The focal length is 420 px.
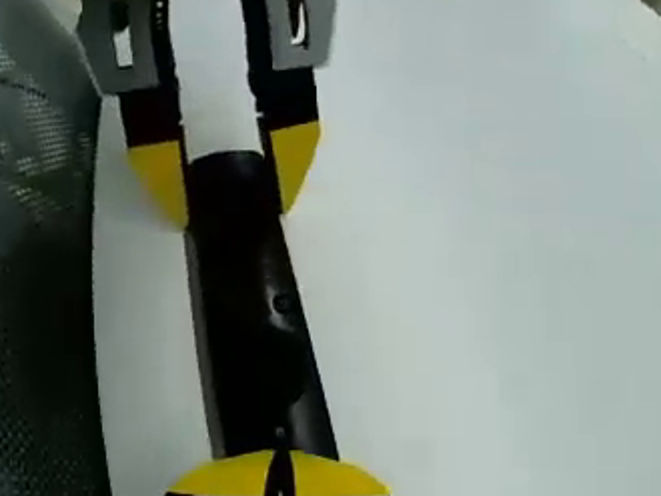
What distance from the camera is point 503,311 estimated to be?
7.50 inches

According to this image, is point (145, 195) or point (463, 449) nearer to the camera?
point (463, 449)

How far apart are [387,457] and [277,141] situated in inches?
5.46

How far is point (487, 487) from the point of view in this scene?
0.145 m

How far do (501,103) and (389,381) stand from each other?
0.741 feet

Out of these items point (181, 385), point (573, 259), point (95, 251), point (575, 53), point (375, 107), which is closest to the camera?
point (181, 385)

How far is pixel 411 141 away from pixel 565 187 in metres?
0.109

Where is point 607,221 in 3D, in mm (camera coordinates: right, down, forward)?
(185, -17, 236)

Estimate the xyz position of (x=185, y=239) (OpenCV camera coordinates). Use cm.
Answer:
(-6.8, -0.4, 18.9)

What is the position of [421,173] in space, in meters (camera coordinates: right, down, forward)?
(0.052, -0.042, 0.232)

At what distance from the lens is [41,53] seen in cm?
20.0

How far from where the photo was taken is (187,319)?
0.169 m

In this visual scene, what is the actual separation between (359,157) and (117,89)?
0.134 metres

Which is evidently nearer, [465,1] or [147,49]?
[147,49]

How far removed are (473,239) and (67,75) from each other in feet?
0.889

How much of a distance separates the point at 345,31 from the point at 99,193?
231 mm

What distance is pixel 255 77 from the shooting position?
0.162m

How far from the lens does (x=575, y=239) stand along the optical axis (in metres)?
0.223

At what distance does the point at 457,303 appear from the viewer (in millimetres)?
190

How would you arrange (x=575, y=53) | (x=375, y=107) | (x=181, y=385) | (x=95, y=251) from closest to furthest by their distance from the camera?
(x=181, y=385)
(x=95, y=251)
(x=375, y=107)
(x=575, y=53)

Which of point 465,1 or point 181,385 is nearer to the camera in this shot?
point 181,385

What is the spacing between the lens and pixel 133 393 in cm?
14.8

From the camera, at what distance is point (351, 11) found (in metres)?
0.336
